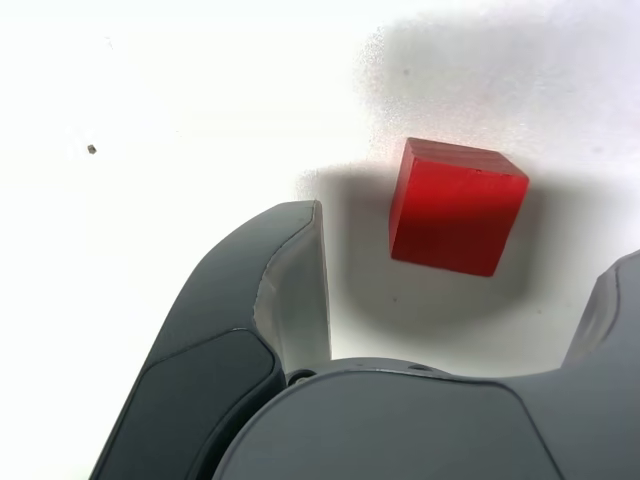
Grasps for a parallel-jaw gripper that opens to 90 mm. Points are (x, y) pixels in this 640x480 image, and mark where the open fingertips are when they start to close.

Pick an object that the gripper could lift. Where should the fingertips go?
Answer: [[356, 172], [539, 204]]

